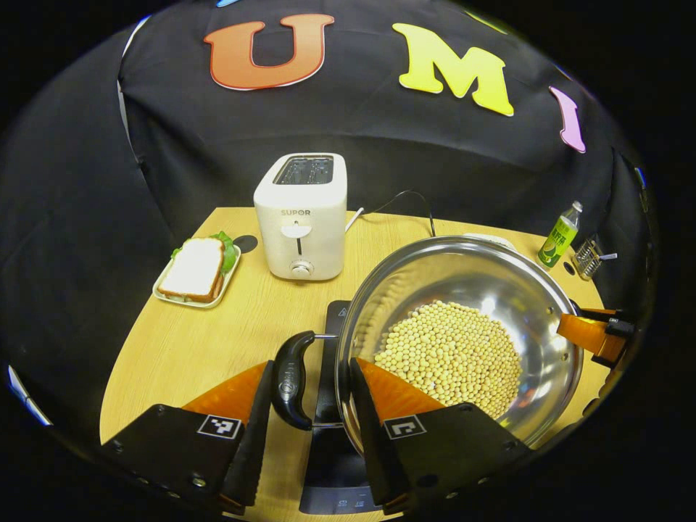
How far into the scene is the white toaster, counting from the camera (m)? Roughly is fine. Just the number. Answer: 0.25
Can you tell if the spot at pixel 373,210 is closer to the camera than the steel pot near 496,275? Answer: no
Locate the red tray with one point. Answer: not visible
What's the distance from my viewpoint to the sandwich (m)? Roughly is fine. Just the number. Answer: 0.29
Roughly how far is the spot at pixel 204,235 from the spot at pixel 422,143 in the actual scene (m)? Roughly is fine. Just the number. Answer: 0.55
